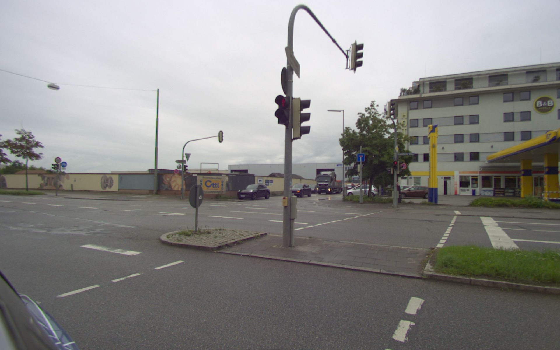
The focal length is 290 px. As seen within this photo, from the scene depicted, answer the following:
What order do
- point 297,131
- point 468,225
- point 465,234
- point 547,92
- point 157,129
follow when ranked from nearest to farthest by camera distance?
point 297,131
point 465,234
point 468,225
point 157,129
point 547,92

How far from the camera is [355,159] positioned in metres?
26.8

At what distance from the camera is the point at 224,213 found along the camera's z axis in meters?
14.3

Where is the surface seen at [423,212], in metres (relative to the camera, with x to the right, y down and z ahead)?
(8.93, 2.25, 17.54)

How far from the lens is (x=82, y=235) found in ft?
24.3

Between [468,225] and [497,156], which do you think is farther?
[497,156]

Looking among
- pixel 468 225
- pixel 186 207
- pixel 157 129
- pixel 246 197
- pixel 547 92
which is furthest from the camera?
pixel 547 92

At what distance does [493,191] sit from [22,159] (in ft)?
192

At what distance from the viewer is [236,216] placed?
42.8ft

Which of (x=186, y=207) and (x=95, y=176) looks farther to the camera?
(x=95, y=176)

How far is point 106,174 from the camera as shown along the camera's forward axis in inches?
1386

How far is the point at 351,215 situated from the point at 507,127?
4000 cm

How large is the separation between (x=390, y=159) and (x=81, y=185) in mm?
36884

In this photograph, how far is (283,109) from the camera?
603cm

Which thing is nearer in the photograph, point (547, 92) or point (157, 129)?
point (157, 129)

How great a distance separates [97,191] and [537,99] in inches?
2337

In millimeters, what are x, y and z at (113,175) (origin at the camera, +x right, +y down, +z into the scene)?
(-19298, 127, 34694)

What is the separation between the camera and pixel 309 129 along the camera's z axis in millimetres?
6195

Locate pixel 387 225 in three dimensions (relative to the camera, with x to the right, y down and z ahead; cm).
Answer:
(412, 183, 1072)

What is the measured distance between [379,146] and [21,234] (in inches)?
868

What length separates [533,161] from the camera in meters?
34.7

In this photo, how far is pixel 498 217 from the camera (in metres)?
15.4

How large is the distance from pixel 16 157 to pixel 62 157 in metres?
5.69
